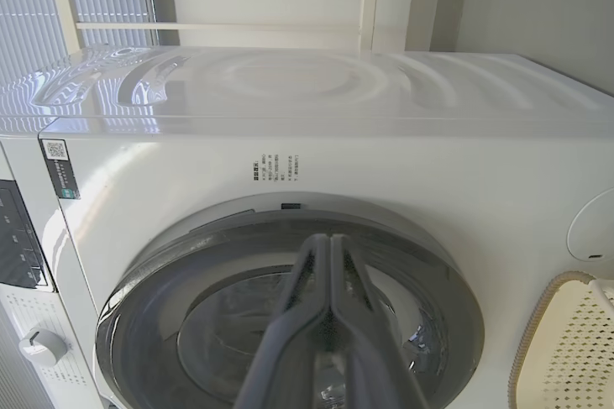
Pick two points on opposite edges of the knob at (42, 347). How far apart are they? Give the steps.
Real size ≈ 5.0 cm
Endpoints: (28, 332), (56, 361)
Size in the image = √((56 - 28)² + (361 - 332)²) = 40 px
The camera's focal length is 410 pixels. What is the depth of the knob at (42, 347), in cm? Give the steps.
Distance from the camera = focal length · real size / size in the image = 410 · 5.0 / 40 = 51.2 cm
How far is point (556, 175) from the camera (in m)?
0.419
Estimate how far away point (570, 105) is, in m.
0.475
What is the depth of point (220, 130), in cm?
39.3
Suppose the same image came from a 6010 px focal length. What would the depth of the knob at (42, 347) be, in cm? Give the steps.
Distance from the camera = focal length · real size / size in the image = 6010 · 5.0 / 40 = 751.2 cm
